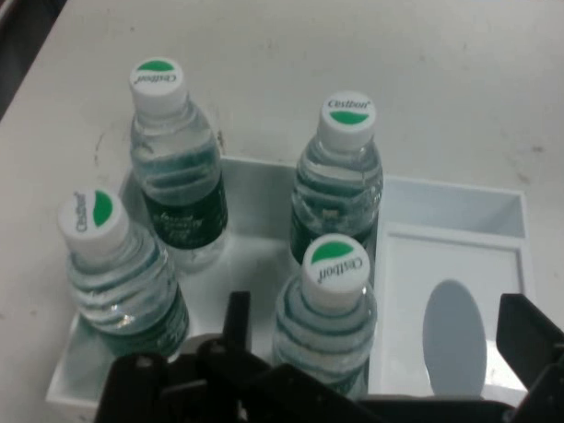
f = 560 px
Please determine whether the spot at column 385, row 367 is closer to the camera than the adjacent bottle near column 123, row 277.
Nope

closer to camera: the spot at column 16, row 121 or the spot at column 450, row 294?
The spot at column 450, row 294

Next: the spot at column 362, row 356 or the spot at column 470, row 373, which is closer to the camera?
The spot at column 362, row 356

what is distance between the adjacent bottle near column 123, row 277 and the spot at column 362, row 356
13.7cm

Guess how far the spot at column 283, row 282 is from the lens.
46.0cm

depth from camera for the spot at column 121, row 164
52.7cm

